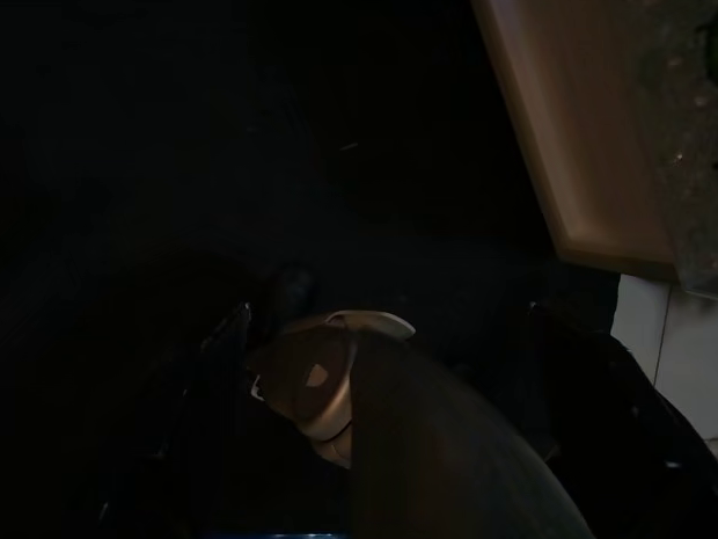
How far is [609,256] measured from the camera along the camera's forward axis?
0.565 metres

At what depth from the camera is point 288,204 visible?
1.974 feet

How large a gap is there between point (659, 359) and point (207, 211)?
2.740 feet

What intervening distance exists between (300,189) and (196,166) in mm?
130

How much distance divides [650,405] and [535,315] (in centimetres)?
3.7

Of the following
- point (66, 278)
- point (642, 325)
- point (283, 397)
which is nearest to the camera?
point (283, 397)

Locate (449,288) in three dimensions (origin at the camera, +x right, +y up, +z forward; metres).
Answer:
(0.134, -0.027, 0.681)

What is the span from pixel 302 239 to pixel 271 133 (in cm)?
13.9

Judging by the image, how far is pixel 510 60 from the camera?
55.3 cm

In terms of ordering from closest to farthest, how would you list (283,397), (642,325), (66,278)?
(283,397) < (66,278) < (642,325)

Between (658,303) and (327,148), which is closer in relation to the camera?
(327,148)

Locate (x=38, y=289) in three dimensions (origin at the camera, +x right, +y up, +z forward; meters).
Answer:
(-0.367, -0.023, 0.531)

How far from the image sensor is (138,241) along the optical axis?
1.824ft

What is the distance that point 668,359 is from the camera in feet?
2.836

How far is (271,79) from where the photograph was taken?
0.572 meters

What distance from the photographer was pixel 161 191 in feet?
1.830

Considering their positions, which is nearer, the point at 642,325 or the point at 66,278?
the point at 66,278

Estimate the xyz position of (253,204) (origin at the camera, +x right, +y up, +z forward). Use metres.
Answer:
(-0.134, 0.082, 0.589)

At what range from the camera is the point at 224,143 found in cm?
57.0

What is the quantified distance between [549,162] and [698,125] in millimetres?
281

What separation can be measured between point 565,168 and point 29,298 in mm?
658

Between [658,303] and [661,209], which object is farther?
[658,303]

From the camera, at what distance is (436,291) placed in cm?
67.6
